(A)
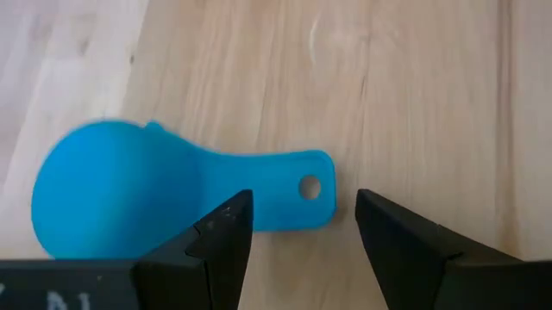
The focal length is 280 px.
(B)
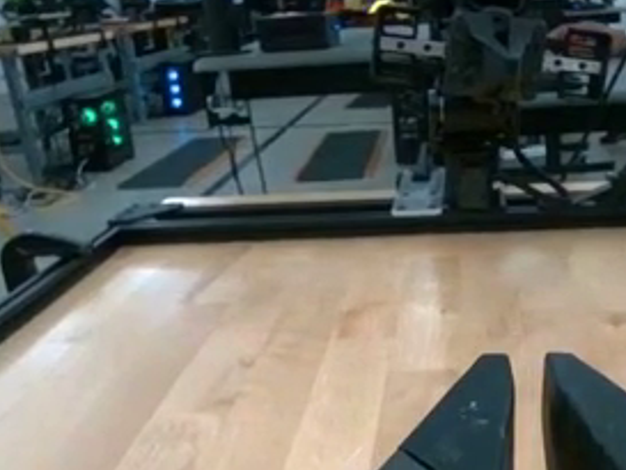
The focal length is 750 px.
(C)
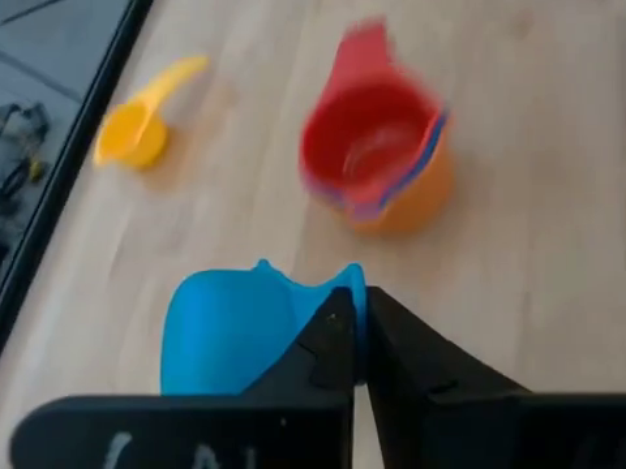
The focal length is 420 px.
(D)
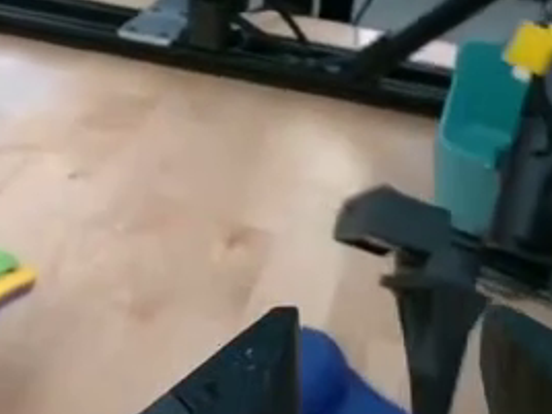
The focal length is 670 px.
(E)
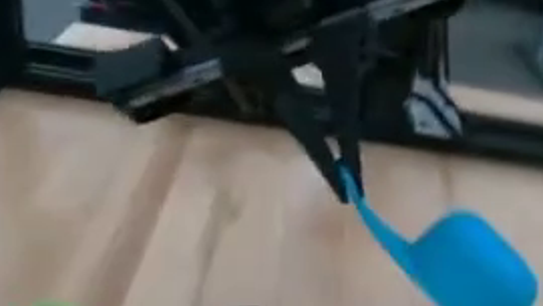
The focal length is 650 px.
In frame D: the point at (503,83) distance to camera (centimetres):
54.5
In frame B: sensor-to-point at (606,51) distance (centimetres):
58.0
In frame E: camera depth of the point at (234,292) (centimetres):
43.2
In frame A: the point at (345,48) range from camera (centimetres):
13.1
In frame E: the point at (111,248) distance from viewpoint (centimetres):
46.0
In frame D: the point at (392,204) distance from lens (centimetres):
25.3
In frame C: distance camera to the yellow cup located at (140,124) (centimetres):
40.4
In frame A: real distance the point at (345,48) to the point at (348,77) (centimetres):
1.5
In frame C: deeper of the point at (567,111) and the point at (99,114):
point at (99,114)
